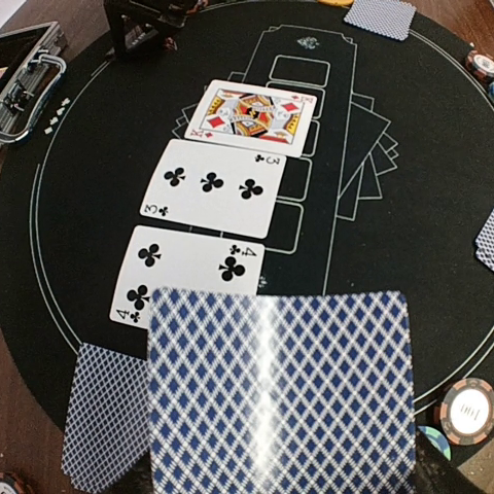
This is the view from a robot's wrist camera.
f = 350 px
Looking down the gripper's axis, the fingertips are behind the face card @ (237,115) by 193 millimetres.
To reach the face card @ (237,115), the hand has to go left.
